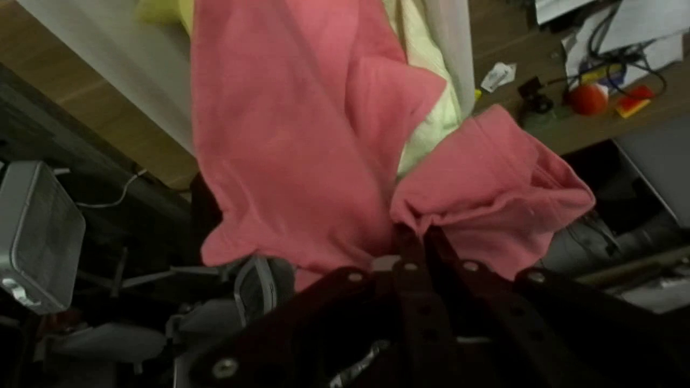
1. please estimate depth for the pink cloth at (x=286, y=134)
0.16 m
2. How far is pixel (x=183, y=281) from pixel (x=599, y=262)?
2.94 m
